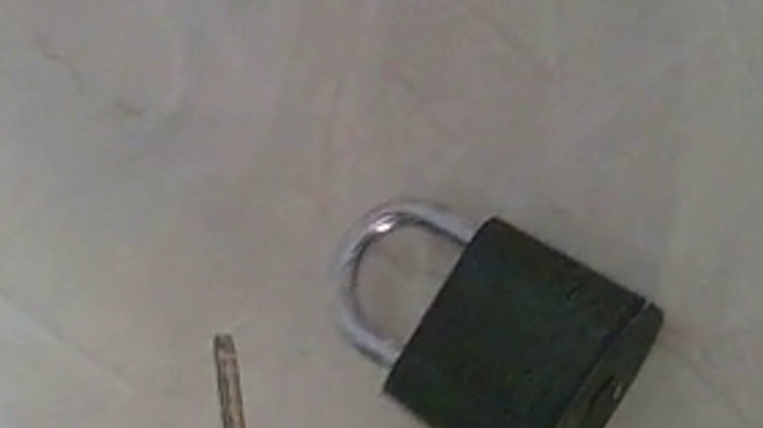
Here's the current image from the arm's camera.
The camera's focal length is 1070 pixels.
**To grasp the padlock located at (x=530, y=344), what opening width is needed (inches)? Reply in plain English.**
Measured across, the padlock located at (x=530, y=344) comes to 1.2 in.

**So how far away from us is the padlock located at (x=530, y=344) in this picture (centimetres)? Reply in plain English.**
From the lens, the padlock located at (x=530, y=344) is about 14.5 cm away.

